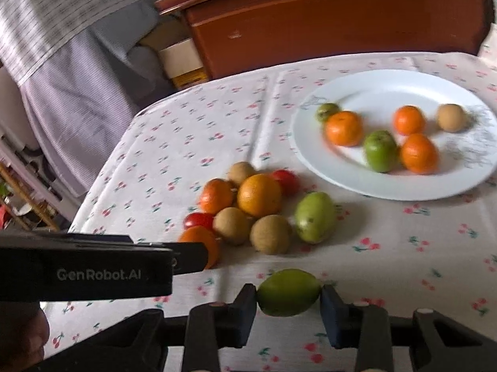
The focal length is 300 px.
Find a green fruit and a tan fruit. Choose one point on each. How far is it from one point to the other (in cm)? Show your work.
Green fruit: pixel (291, 290), depth ≈ 13.5 cm
Tan fruit: pixel (232, 224), depth ≈ 20.9 cm
Gap across the image ≈ 5.1 cm
Depth gap = 20.9 - 13.5 = 7.4 cm
Straight-line distance = √(gap across the image² + depth gap²) = √(5.1² + 7.4²) = 9.0 cm
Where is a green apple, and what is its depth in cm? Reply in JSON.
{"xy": [380, 145], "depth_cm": 20.5}
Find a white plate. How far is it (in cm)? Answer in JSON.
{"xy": [472, 152], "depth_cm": 20.9}
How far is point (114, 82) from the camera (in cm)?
46.9
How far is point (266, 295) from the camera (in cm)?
13.6
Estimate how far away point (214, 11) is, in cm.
32.8
